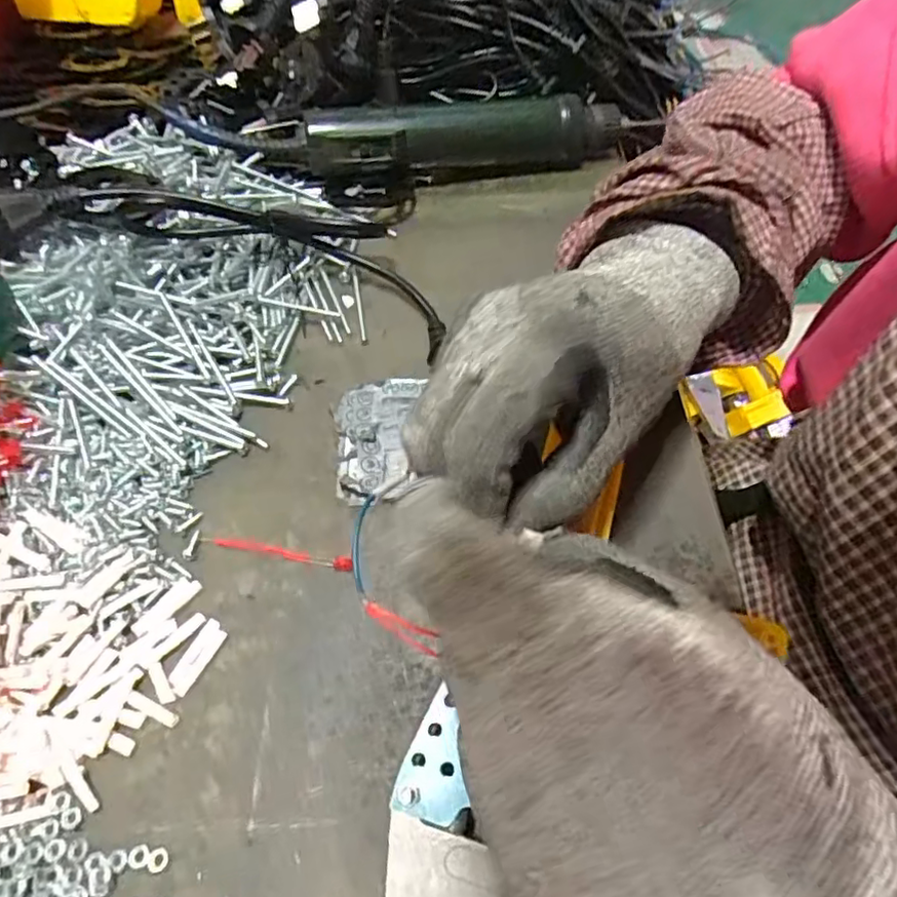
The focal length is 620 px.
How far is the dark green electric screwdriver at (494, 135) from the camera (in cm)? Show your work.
Opposite edges: (306, 137), (644, 130)
Real span across the line of sight ≈ 22.8 cm
Apparent span = √((644 − 306)² + (137 − 130)²) = 338 px
Distance from the camera = focal length × real span / apparent span = 620 × 22.8 / 338 = 41.8 cm
